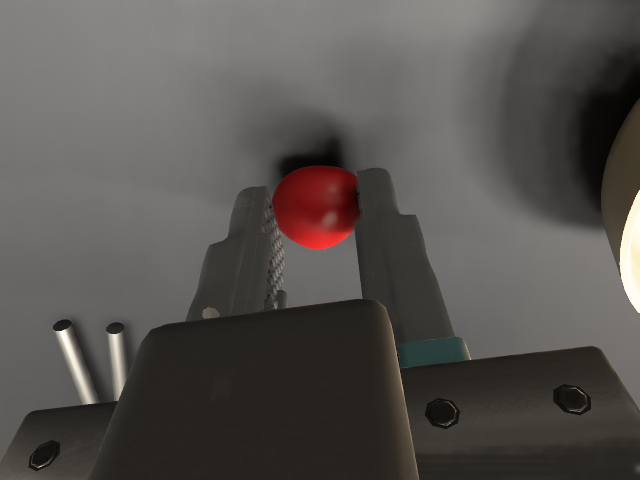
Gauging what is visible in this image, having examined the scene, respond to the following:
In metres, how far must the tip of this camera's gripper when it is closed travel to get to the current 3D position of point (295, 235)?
0.01

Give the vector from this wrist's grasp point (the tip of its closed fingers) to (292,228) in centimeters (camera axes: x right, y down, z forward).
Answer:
(-0.9, 0.5, 0.3)

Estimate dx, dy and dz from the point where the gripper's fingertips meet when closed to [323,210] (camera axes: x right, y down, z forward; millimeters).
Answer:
(2, 0, -5)

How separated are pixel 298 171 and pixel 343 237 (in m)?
0.03

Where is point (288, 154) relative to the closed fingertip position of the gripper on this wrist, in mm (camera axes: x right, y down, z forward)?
(-11, -22, 10)

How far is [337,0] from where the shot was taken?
0.454 ft

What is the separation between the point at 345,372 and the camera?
48 mm

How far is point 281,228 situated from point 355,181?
31 millimetres

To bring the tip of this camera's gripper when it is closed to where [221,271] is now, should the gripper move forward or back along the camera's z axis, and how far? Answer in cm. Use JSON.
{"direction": "back", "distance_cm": 4.1}

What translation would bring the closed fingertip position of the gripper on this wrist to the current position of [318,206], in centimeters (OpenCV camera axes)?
(0.0, -0.2, -0.5)

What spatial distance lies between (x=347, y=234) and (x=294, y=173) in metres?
0.03

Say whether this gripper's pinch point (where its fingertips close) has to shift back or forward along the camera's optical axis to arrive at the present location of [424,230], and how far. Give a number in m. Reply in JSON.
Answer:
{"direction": "forward", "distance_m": 0.031}

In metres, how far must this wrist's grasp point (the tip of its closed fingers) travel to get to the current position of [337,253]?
0.04

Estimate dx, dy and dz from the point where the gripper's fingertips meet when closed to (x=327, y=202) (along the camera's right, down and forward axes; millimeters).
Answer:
(3, -3, -5)

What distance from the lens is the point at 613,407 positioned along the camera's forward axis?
6.2cm

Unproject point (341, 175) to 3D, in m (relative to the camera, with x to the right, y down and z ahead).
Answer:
(0.007, -0.022, 0.154)

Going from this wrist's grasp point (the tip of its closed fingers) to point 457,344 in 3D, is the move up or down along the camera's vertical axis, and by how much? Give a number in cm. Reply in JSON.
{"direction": "down", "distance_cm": 2.9}

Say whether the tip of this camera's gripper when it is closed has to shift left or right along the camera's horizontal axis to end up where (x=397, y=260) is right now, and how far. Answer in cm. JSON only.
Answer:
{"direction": "right", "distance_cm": 1.9}

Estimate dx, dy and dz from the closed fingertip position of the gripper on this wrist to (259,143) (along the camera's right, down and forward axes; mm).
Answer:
(-21, -25, 7)

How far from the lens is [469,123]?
0.531ft
